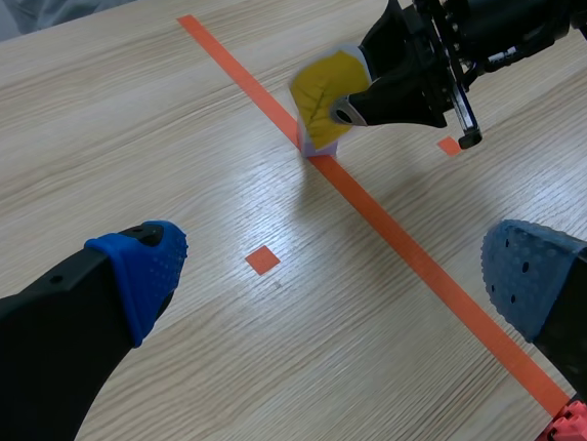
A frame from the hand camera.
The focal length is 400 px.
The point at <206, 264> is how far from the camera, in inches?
Approx. 12.4 inches

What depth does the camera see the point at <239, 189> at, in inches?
Approx. 13.8 inches

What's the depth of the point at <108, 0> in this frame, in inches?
Approx. 23.3 inches

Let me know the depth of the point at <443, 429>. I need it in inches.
Approx. 10.2 inches

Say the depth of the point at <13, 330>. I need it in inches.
Approx. 2.5 inches

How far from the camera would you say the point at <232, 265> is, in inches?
Approx. 12.4 inches

